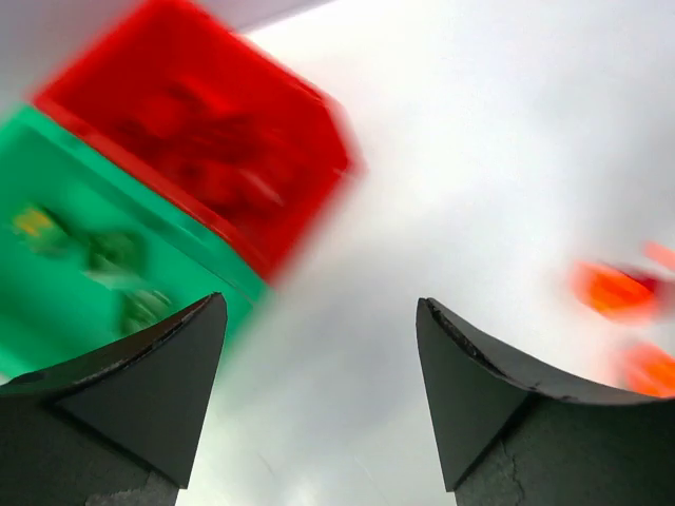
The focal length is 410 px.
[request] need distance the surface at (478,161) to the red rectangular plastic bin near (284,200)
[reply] From the surface at (478,161) to the red rectangular plastic bin near (284,200) it is 0.201 m.
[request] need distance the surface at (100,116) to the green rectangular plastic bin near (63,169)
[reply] From the surface at (100,116) to the green rectangular plastic bin near (63,169) it is 0.044 m.
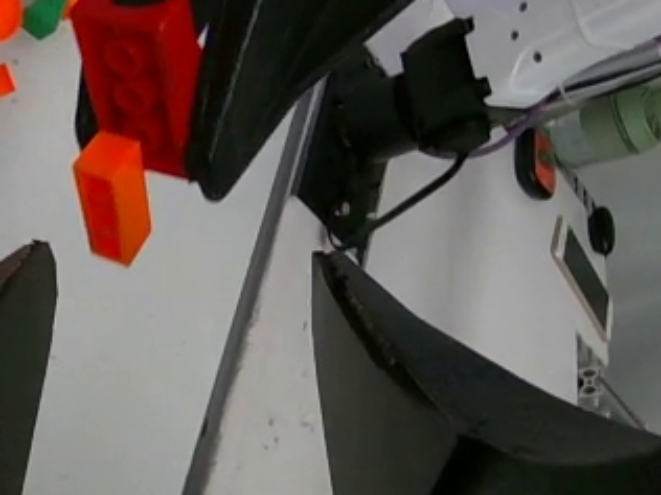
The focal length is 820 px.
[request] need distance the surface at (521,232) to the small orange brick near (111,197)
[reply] From the surface at (521,232) to the small orange brick near (111,197) it is 0.866 m.
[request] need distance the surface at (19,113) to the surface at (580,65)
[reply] From the surface at (19,113) to the surface at (580,65) it is 0.350 m.
